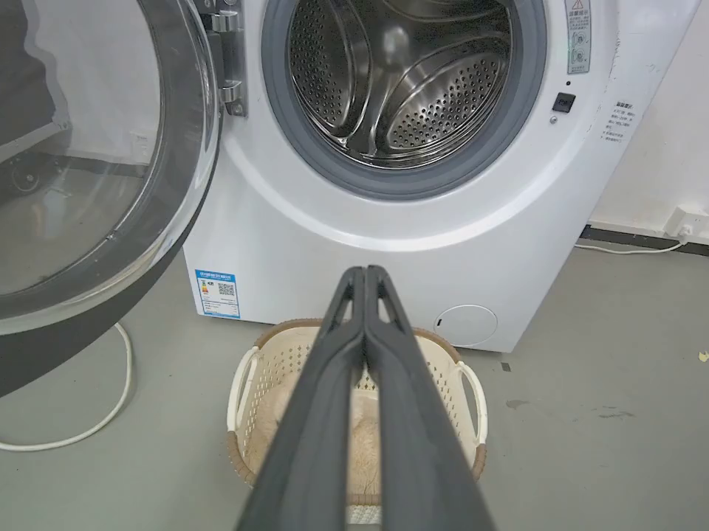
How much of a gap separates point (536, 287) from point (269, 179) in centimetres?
45.5

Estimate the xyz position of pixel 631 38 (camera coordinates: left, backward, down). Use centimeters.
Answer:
(-30.1, -35.9, -24.8)

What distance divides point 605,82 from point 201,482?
72.4cm

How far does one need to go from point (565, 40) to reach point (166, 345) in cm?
75.9

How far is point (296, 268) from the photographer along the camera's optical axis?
1.969 feet

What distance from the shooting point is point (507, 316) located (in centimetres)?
62.6

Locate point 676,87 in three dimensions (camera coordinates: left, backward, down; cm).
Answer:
(-81.9, -83.3, -45.6)

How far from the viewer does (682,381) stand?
0.70m

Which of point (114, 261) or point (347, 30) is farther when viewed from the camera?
point (347, 30)

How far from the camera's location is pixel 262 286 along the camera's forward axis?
63.0cm

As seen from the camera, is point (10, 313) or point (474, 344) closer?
point (10, 313)

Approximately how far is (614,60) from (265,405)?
1.953 ft

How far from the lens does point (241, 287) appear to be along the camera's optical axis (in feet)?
2.09

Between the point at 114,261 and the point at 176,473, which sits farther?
the point at 176,473

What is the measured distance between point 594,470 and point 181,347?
28.66 inches

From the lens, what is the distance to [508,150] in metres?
0.47

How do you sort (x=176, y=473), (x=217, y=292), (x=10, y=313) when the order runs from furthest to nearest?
(x=217, y=292) > (x=176, y=473) > (x=10, y=313)

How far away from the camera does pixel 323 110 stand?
805 millimetres

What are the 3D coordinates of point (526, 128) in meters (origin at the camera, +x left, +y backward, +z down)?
(-0.222, -0.449, -0.178)

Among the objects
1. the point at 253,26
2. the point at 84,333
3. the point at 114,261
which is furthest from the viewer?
the point at 253,26

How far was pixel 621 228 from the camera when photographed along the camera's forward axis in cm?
108.9

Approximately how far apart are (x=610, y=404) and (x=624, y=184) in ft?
2.26

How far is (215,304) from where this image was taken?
66.8cm
